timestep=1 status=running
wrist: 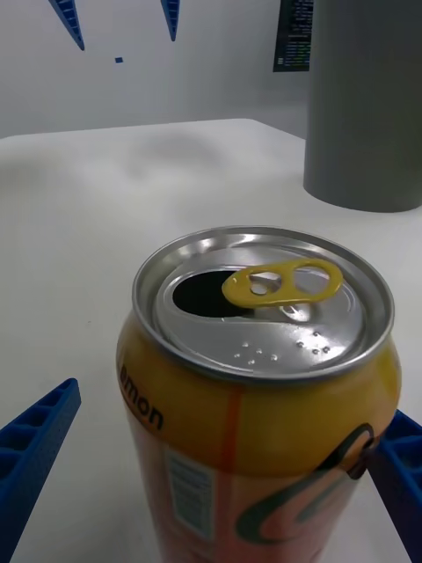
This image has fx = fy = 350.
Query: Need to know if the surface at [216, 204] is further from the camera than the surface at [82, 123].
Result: Nope
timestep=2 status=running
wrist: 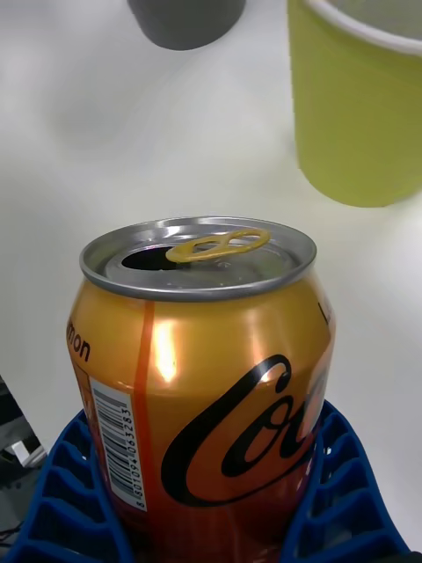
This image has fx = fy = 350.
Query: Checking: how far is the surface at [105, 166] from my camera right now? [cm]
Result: 46.1 centimetres
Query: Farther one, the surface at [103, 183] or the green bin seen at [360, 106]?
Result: The surface at [103, 183]
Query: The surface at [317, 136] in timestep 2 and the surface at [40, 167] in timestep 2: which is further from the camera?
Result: The surface at [40, 167] in timestep 2
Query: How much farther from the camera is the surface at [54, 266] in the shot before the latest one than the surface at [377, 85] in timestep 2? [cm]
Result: 10.3 centimetres
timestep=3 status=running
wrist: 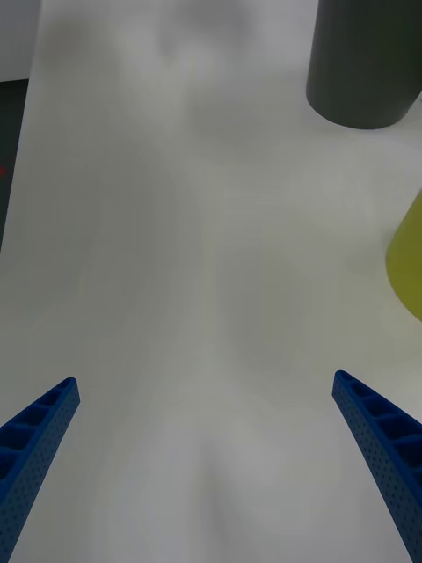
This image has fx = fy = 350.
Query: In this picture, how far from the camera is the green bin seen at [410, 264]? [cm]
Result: 34.1 centimetres
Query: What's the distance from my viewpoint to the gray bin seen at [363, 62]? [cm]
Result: 42.0 centimetres
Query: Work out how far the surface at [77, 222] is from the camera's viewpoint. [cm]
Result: 41.4 centimetres
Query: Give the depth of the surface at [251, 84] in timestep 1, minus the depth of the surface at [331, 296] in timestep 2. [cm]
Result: 127.3 centimetres
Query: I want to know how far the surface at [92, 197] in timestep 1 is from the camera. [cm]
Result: 44.8 centimetres
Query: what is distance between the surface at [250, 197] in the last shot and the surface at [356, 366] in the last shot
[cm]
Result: 23.6 centimetres
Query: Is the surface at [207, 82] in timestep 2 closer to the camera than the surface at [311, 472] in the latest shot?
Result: Nope
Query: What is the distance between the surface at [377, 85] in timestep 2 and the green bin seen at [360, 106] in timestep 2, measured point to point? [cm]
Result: 2.6 centimetres
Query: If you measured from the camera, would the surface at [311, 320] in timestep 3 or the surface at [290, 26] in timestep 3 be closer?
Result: The surface at [311, 320] in timestep 3
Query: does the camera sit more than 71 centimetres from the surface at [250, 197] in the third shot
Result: Nope
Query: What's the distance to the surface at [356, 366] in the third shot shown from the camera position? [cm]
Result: 33.2 centimetres
